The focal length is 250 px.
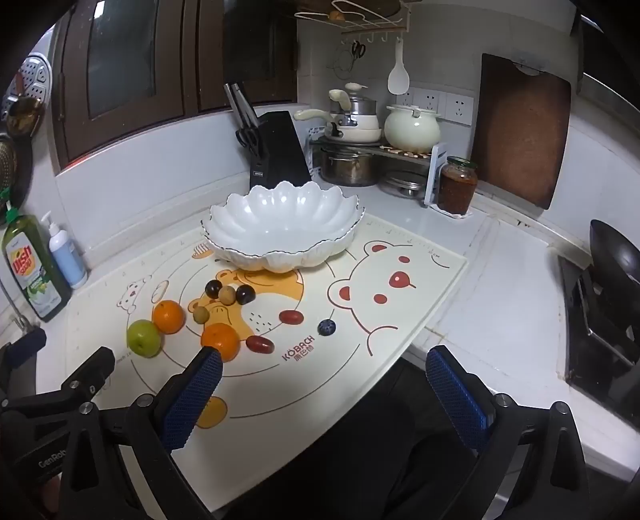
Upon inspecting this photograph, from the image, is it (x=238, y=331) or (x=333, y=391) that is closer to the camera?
(x=333, y=391)

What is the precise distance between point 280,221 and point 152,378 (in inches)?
15.04

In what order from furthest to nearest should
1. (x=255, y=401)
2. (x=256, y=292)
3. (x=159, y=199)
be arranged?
(x=159, y=199), (x=256, y=292), (x=255, y=401)

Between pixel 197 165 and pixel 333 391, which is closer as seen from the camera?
pixel 333 391

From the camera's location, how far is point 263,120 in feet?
1.68

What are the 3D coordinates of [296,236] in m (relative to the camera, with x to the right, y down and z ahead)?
(-0.051, -0.073, 0.459)

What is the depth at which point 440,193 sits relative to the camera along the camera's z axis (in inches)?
22.45

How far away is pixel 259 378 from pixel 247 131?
0.53m

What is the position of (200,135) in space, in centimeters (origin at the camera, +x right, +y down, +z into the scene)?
(-30.9, -35.1, 49.3)

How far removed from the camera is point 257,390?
0.23m

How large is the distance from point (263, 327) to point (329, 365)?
0.322ft

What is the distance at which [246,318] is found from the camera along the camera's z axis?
0.31 m

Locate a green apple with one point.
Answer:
(143, 337)

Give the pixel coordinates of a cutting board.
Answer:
(520, 132)

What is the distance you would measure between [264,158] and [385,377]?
21.83 inches

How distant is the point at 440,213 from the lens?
582 millimetres

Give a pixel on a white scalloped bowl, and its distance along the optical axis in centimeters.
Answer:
[282, 232], 47.1 centimeters

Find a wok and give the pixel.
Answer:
(616,256)

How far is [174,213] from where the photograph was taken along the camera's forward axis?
0.53 m

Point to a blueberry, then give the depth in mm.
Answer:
[327,327], 286 mm

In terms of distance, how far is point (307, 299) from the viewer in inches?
13.39

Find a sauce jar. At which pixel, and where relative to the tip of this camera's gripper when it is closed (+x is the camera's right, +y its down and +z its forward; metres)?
(456,186), offset (0.329, -0.257, 0.392)

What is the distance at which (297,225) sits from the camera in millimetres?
492
